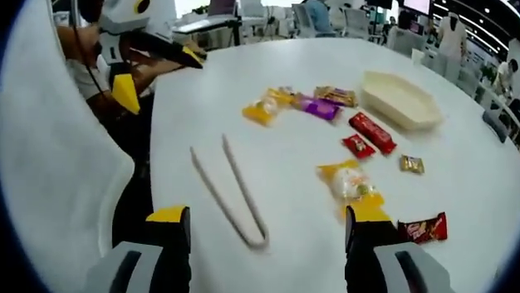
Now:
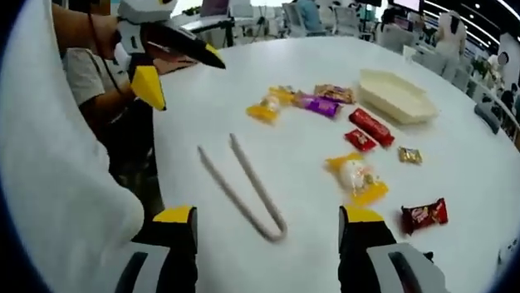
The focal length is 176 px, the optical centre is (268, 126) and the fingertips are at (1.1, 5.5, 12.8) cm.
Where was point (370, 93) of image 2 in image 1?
[374, 97]
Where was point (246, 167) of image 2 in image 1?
[235, 171]
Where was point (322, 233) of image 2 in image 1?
[307, 244]
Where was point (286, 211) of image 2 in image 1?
[270, 218]
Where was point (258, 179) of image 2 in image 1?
[246, 184]
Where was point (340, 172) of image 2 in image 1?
[332, 181]
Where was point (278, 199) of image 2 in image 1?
[264, 205]
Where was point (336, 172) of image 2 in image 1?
[329, 181]
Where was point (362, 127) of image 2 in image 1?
[362, 132]
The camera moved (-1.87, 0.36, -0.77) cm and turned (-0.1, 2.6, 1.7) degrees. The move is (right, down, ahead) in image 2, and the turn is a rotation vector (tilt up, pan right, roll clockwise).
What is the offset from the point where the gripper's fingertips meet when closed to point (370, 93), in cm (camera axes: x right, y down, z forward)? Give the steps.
Match in image 1: (374, 97)
Lens distortion: too large to triangulate
Estimated depth ≈ 28.5 cm
Right of the camera ≈ 19.1 cm
Down from the camera ≈ -6.1 cm
From the fingertips = (right, down, depth) − fingertips = (19.1, -6.1, 28.5) − (1.1, 5.5, 12.8) = (18.0, -11.6, 15.7) cm
Would the fingertips close on that exact spot? no
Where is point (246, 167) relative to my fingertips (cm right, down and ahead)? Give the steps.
Match in image 1: (235, 171)
Lens distortion: small
Without the rotation = (235, 171) rotated by (0.1, -2.6, -1.7) degrees = (228, 172)
Disparity in x = 228 − 246 = -18 px
Pixels from centre = 228 − 268 = -40 px
Depth = (focal length × move right − pixels from centre × move ahead) / disparity = (176 × (-1.87) − (-40) × (-0.77)) / (-18) = (-329.12 − 30.8) / (-18) = -359.92 / (-18) = 20.0 cm
Right of the camera ≈ -2.6 cm
Down from the camera ≈ 4.8 cm
From the fingertips = (right, down, depth) − fingertips = (-2.6, 4.8, 20.0) − (1.1, 5.5, 12.8) = (-3.7, -0.7, 7.2) cm
Would the fingertips close on that exact spot? no
